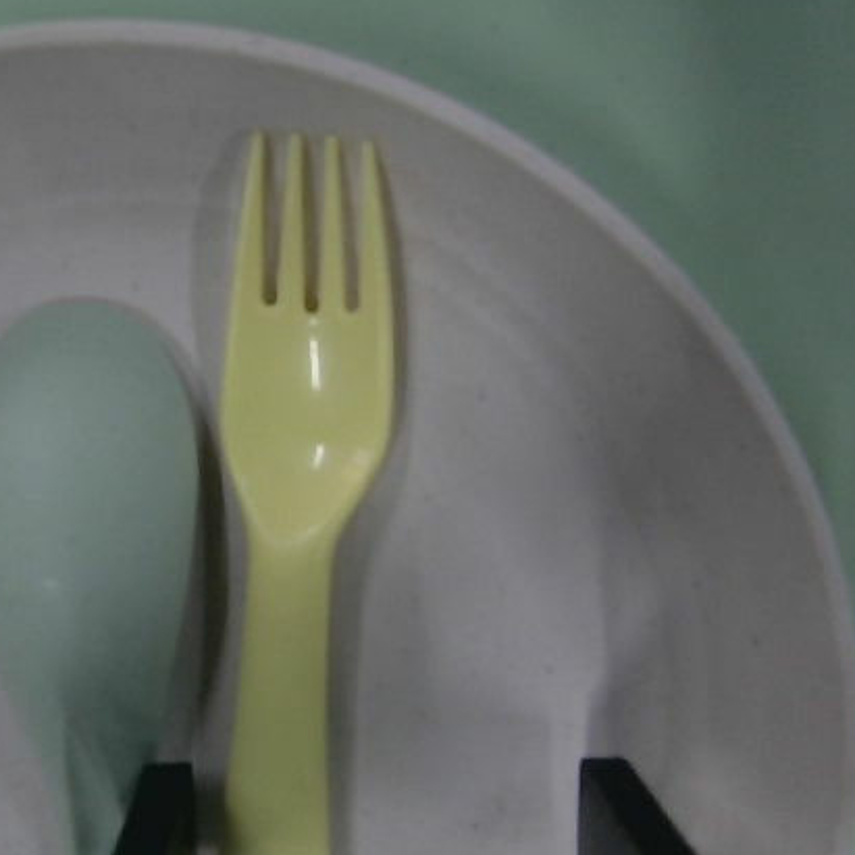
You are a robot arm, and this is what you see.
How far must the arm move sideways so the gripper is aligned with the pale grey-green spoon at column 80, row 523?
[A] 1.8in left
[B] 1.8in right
[A]

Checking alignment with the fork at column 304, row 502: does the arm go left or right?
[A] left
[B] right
[A]

